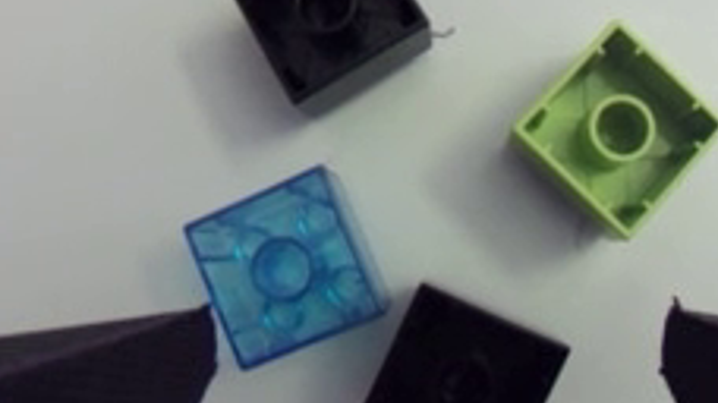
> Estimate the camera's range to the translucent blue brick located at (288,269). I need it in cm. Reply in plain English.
The depth is 13.6 cm.
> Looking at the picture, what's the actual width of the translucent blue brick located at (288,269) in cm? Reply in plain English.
3.2 cm
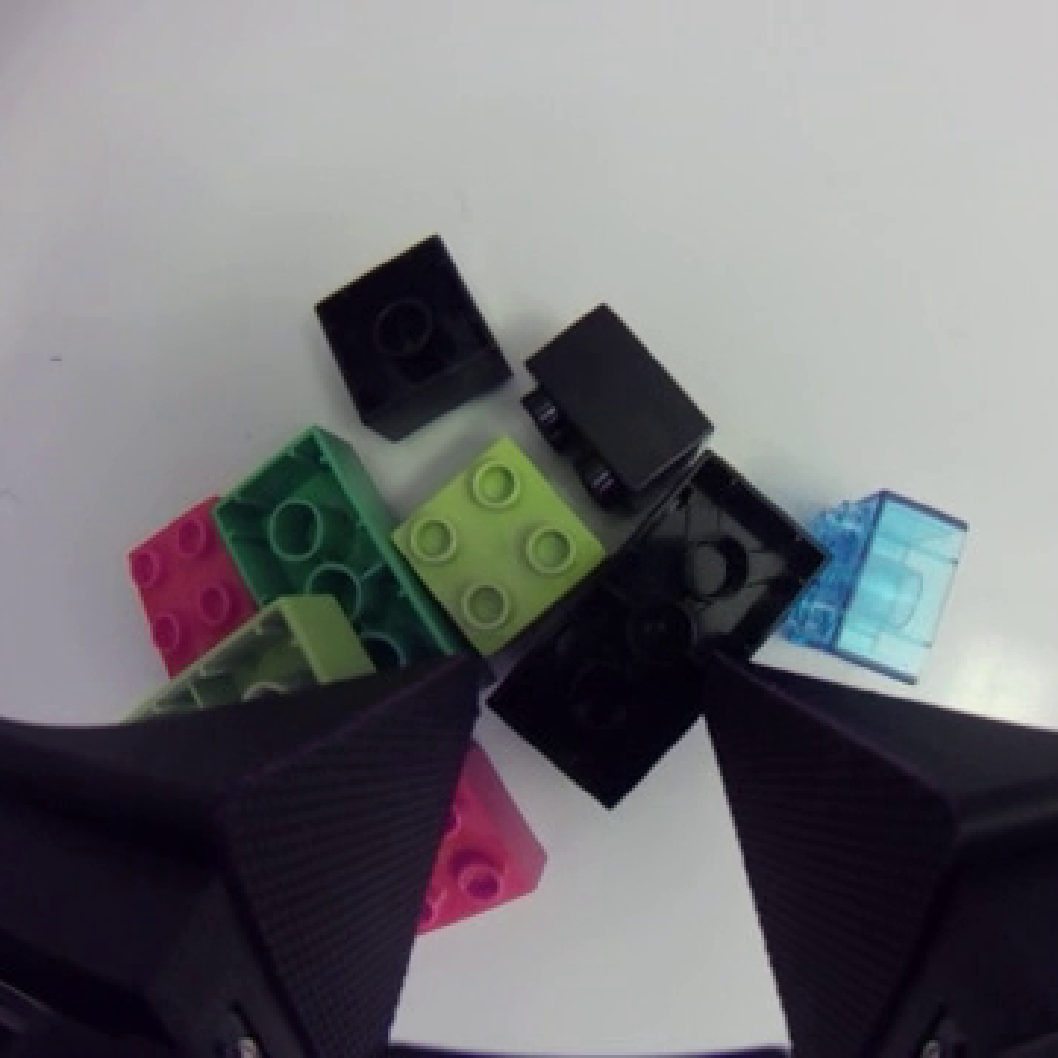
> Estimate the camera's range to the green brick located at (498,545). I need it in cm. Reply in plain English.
The depth is 12.5 cm.
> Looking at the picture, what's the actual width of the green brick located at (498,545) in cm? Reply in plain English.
3.0 cm
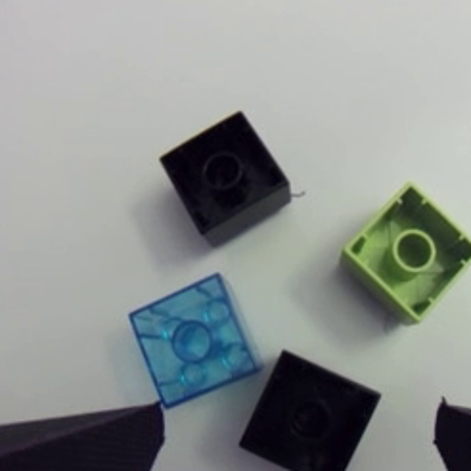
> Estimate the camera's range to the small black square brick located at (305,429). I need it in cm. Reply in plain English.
The depth is 12.6 cm.
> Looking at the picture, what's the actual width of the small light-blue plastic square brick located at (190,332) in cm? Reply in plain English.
3.1 cm
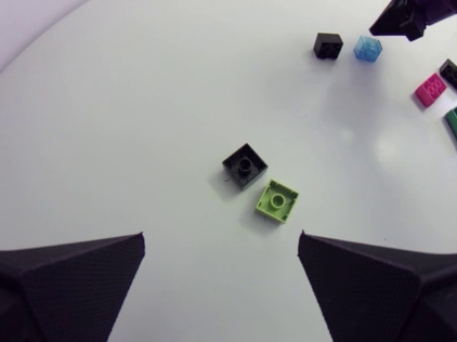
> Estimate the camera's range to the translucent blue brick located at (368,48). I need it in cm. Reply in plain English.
The depth is 25.3 cm.
